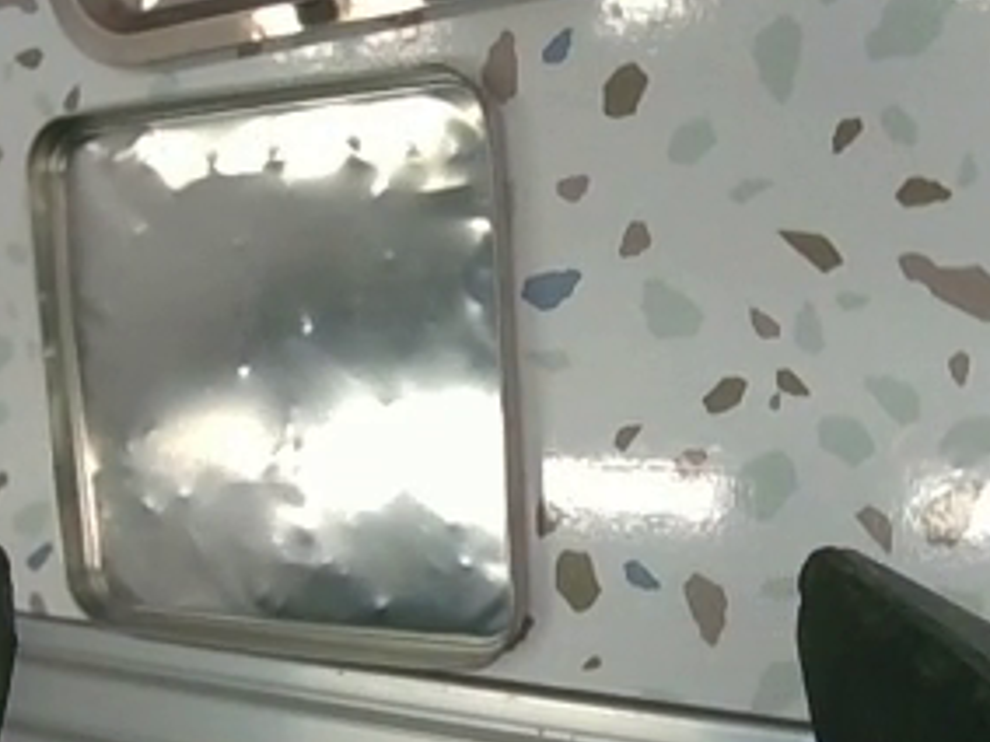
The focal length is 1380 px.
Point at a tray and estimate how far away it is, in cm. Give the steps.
Pixel: (274, 309)
Edge pixels: (258, 97), (308, 655)
Apparent size = sqrt((308 - 258)**2 + (655 - 97)**2) = 560 px
True size ~ 18.8 cm
Distance = focal length * true size / apparent size = 1380 * 18.8 / 560 = 46.3 cm
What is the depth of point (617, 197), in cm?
39.6
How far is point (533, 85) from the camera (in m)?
0.40
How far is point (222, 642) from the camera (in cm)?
49.0
